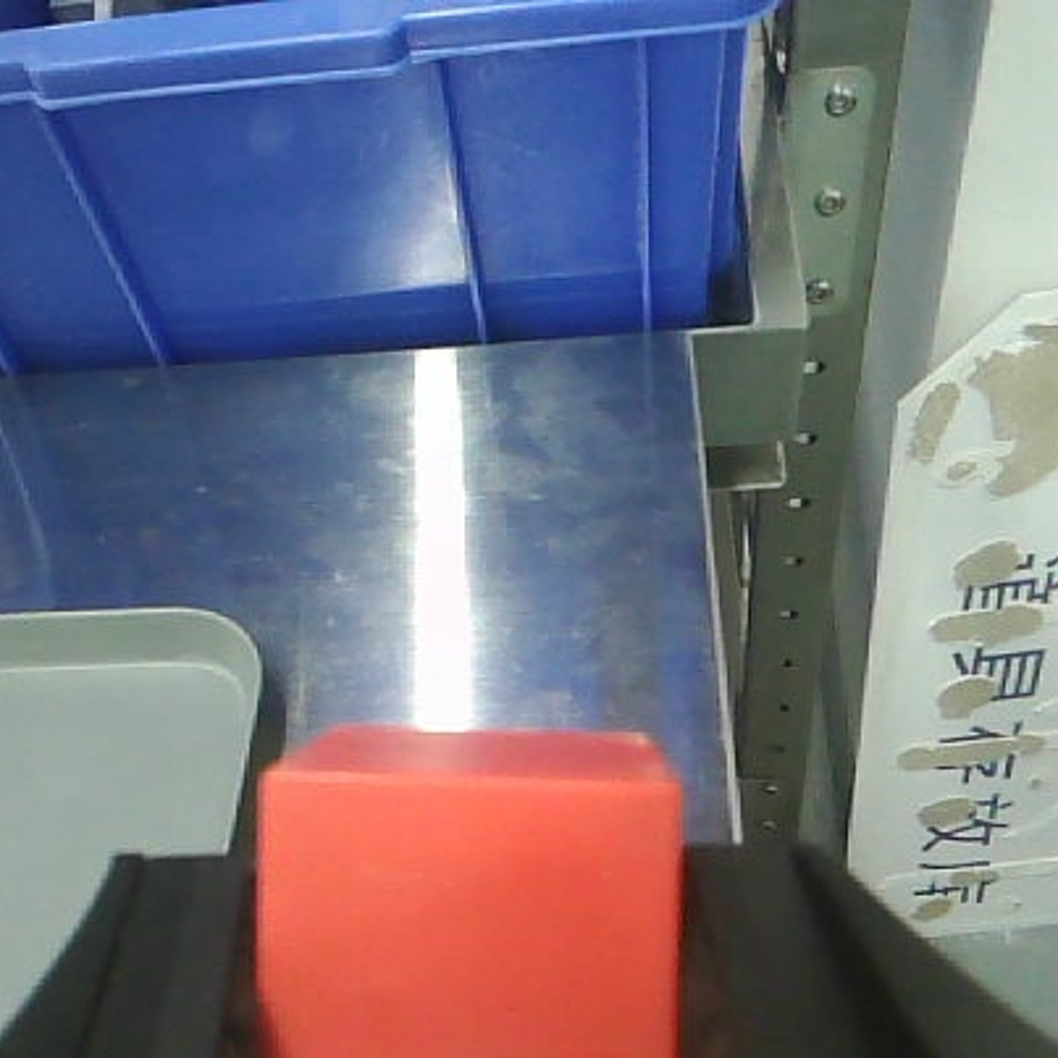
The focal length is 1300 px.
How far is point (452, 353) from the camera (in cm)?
50.8
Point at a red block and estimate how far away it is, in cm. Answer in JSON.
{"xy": [468, 912], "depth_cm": 10.0}
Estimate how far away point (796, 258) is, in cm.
53.2
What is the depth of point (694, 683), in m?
0.385
